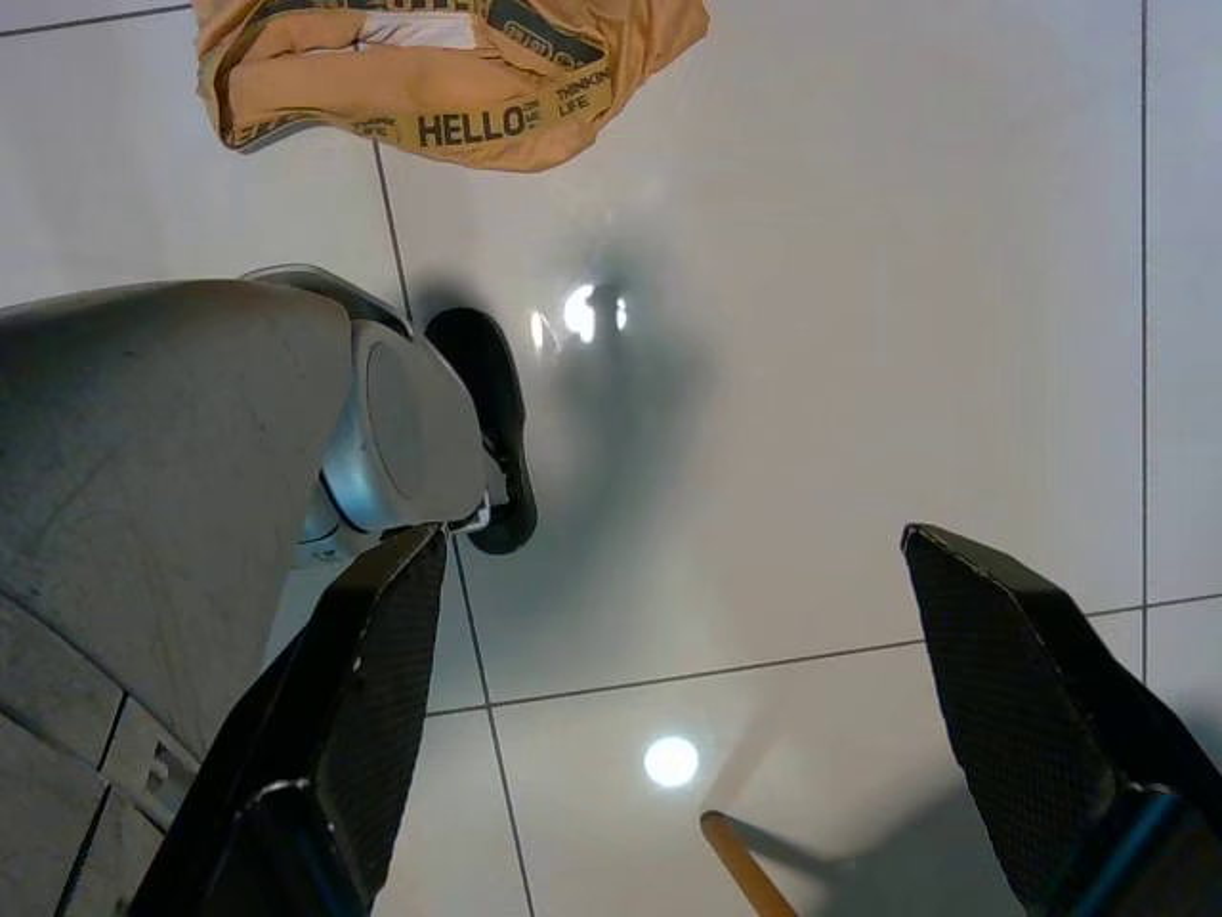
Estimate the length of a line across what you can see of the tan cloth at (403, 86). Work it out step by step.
Real size ≈ 31.4 cm
Endpoints: (199, 86), (640, 86)
Apparent size = 640 - 199 = 441 px
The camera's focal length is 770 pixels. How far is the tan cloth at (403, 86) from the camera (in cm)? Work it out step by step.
Distance = focal length · real size / apparent size = 770 · 31.4 / 441 = 54.8 cm
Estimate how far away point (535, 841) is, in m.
0.708
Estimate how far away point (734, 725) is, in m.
0.694
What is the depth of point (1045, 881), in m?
0.077
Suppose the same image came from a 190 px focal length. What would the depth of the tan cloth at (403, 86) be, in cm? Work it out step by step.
Distance = focal length · real size / apparent size = 190 · 31.4 / 441 = 13.5 cm
